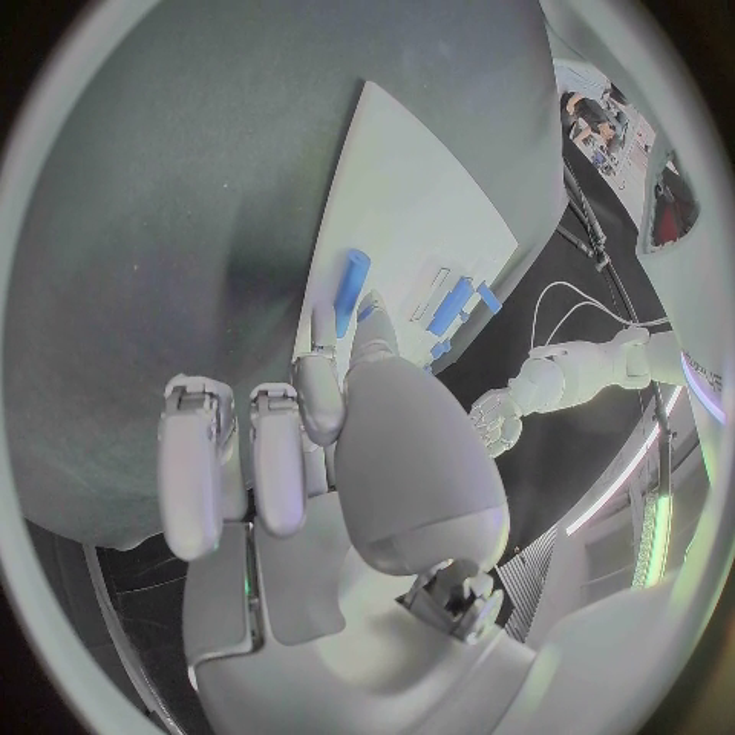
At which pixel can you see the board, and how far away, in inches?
(415, 184), 4.1 in
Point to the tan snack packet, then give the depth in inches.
I don't see any tan snack packet in this image.
